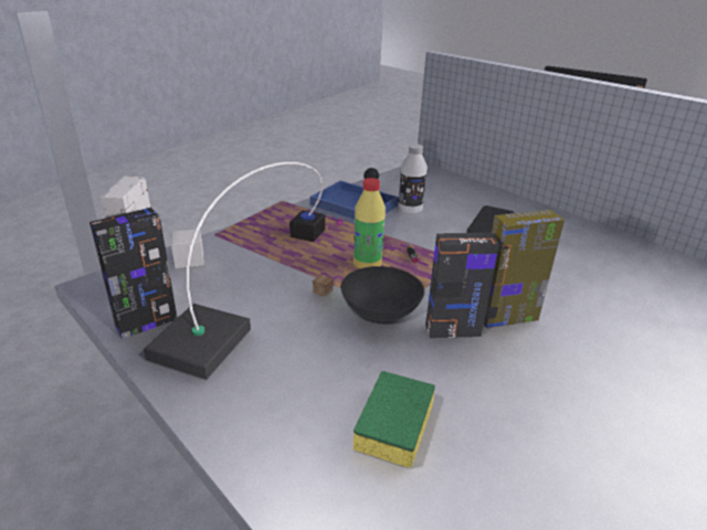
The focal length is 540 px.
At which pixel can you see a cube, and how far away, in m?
(323, 285), 0.919 m

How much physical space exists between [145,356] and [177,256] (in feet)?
0.852

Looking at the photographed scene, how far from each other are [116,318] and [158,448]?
3.229 ft

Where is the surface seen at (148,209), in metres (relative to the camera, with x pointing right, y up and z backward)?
(-0.301, 0.082, -0.785)

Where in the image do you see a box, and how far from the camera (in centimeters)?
(521, 266), 82.3 centimeters

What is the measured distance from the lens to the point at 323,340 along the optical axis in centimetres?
83.1

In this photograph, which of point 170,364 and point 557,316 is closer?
point 170,364

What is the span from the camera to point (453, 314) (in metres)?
0.823

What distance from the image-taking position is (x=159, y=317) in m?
0.840

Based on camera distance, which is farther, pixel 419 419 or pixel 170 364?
pixel 170 364

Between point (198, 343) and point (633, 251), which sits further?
point (633, 251)

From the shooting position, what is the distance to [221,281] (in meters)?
0.964

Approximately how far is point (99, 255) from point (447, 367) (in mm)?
523

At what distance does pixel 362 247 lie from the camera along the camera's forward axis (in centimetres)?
98.9

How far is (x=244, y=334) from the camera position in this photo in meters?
0.827

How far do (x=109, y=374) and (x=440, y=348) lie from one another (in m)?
1.487

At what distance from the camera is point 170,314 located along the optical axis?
2.788 ft

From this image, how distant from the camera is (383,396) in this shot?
2.250 ft

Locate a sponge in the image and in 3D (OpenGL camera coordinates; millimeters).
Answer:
[394,419], at (50, -186, -655)

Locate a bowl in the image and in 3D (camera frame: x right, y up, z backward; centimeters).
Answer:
(382, 293), at (5.0, -4.9, -93.4)

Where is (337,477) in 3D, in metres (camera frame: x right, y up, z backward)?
(-0.018, -0.244, -0.621)
